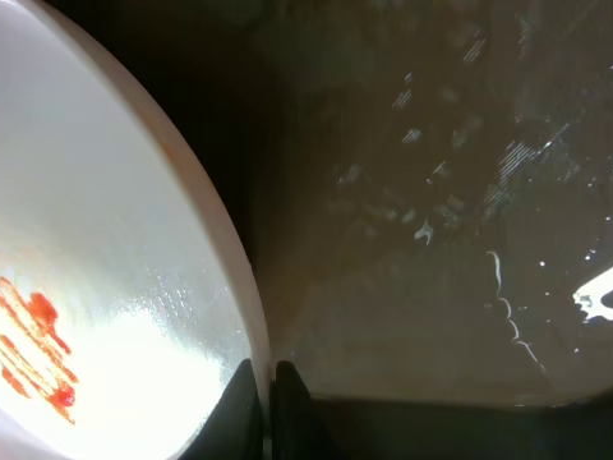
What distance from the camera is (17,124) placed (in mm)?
106

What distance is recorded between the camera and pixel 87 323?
123 millimetres

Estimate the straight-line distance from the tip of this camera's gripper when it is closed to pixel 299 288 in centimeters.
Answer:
3.1

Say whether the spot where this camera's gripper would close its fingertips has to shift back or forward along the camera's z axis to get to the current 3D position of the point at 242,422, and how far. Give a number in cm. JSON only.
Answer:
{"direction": "back", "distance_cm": 3.0}

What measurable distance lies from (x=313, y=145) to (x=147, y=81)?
0.044 metres

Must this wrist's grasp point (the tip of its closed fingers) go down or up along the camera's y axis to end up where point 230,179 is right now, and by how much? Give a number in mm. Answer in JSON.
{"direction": "up", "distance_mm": 48}

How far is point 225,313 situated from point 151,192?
0.037 m

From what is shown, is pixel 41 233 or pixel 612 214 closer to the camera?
pixel 612 214

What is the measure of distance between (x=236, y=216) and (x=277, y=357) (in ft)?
0.166

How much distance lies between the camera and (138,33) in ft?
0.306

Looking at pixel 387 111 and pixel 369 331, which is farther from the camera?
pixel 369 331

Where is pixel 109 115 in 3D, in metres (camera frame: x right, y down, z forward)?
(-0.049, -0.028, 0.098)

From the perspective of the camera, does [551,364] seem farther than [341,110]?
Yes

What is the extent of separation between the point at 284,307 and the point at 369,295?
0.025m

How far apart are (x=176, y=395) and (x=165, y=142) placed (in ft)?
0.245

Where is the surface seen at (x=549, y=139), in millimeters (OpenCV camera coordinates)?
(49, -18, 88)

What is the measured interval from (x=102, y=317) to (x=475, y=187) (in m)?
0.109

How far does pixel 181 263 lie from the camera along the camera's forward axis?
0.106 metres

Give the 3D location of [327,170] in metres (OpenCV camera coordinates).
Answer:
(0.005, -0.014, 0.100)

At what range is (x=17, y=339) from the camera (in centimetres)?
13.5

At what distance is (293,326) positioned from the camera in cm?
12.6

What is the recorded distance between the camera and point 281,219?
10.9 centimetres

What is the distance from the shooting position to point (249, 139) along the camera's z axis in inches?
3.94

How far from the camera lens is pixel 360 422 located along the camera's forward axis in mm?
134

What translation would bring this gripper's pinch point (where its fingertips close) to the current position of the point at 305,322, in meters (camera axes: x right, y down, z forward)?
(0.009, -0.007, 0.029)
